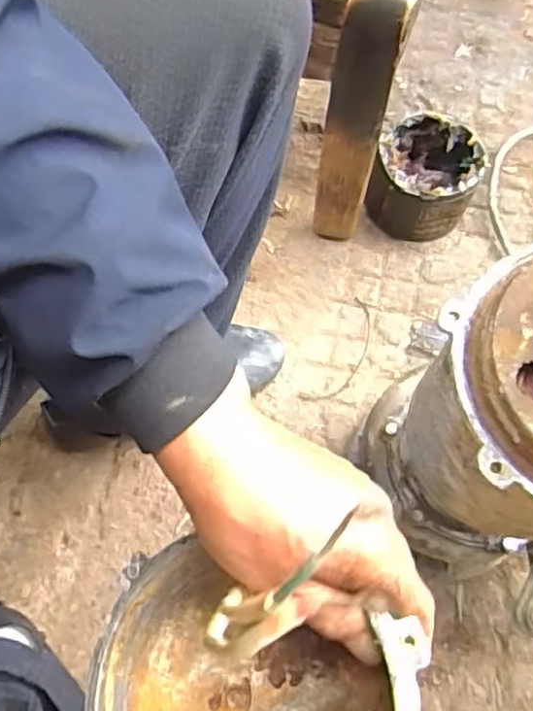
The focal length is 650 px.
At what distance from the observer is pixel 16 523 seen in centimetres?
66.0

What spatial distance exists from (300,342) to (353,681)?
0.430 meters

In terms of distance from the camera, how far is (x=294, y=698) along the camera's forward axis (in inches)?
14.72

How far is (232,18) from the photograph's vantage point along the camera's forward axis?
314mm

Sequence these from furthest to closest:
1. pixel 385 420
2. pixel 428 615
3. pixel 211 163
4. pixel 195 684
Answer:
1. pixel 385 420
2. pixel 195 684
3. pixel 211 163
4. pixel 428 615

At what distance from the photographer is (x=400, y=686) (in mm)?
299

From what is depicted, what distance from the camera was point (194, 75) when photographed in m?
0.319

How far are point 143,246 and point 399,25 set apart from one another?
374 mm

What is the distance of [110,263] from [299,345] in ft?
1.647

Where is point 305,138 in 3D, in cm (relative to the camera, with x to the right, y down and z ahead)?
(5.1, -29.3, 86.3)

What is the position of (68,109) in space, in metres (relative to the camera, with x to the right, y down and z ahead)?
(-0.084, -0.105, 0.264)

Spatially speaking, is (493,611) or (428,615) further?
(493,611)

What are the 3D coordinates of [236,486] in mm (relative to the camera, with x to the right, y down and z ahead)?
(-14, 58, 293)

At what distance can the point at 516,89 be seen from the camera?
2.960 feet

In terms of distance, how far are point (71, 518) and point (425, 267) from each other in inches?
19.60

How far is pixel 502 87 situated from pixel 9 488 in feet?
2.681

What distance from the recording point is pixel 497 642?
0.656 metres

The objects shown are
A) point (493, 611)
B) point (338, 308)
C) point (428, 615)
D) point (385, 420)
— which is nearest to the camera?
point (428, 615)

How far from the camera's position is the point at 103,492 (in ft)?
2.240

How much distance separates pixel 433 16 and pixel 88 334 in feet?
2.889

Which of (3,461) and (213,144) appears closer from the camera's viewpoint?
(213,144)

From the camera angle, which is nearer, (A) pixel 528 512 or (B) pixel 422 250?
(A) pixel 528 512

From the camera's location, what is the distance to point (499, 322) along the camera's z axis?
0.354m
